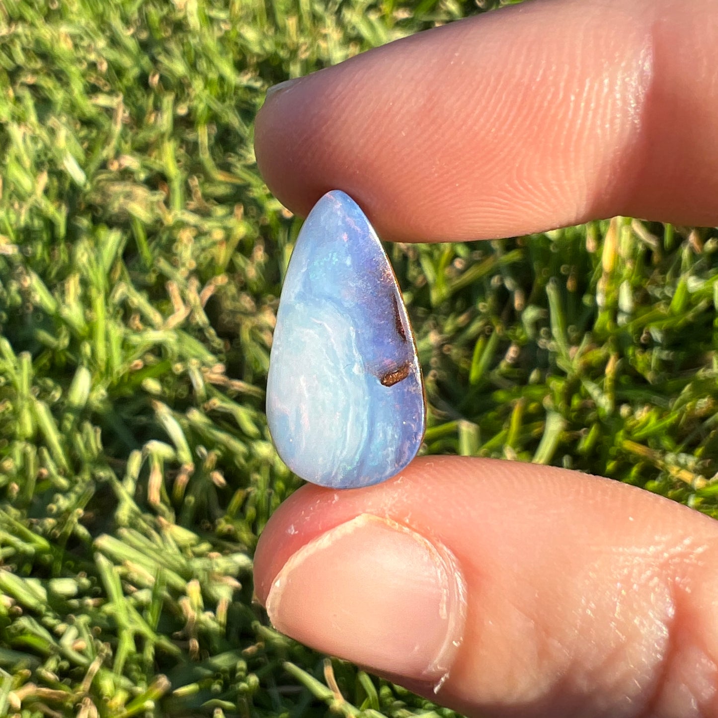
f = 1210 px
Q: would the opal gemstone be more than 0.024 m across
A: no
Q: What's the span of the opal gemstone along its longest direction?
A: about 0.021 m
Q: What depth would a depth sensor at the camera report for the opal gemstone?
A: about 0.085 m
